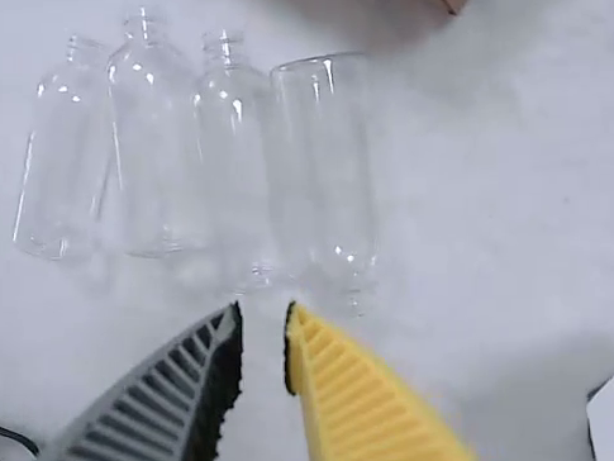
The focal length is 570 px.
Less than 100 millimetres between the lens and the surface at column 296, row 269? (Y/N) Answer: N
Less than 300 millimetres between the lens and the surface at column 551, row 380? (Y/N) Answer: Y
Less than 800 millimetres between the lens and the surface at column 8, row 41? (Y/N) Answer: Y
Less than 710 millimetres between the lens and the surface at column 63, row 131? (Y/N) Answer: Y
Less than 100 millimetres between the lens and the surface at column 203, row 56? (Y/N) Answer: N
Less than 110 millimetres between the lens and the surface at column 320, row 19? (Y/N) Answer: N
